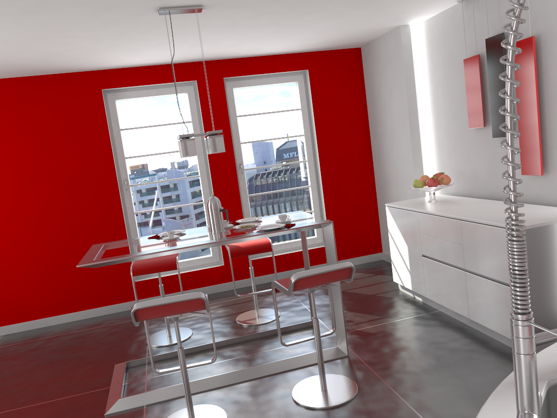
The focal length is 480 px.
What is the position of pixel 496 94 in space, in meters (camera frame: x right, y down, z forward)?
(1.75, -0.92, 3.88)

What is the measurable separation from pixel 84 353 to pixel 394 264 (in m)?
2.98

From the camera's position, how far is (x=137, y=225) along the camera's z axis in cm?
542

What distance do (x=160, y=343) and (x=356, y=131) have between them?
130 inches

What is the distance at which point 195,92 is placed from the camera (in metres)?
5.45

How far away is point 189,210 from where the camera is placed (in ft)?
18.2

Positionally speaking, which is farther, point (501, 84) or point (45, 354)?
point (45, 354)

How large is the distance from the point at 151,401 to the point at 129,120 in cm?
319

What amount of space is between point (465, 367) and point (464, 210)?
124 cm

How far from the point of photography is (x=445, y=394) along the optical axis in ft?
9.30

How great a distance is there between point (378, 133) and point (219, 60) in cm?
200

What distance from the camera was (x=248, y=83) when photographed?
18.3 ft

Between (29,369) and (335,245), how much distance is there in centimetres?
279

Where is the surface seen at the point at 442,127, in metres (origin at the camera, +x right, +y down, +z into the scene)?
(1.62, -0.81, 4.76)

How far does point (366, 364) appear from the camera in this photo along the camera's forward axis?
3.34 meters

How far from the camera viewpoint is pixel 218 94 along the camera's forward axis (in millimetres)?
5384

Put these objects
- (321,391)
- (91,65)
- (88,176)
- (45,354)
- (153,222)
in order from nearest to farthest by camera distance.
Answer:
1. (321,391)
2. (45,354)
3. (91,65)
4. (88,176)
5. (153,222)

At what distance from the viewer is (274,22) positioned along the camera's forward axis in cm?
406

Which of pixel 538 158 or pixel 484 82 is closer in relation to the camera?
pixel 538 158

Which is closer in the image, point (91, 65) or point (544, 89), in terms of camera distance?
point (544, 89)

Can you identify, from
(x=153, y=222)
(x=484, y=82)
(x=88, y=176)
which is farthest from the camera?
(x=153, y=222)

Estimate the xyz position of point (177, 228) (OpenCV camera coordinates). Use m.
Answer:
(-1.16, 0.23, 5.53)

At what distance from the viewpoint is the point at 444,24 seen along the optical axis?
14.7 ft
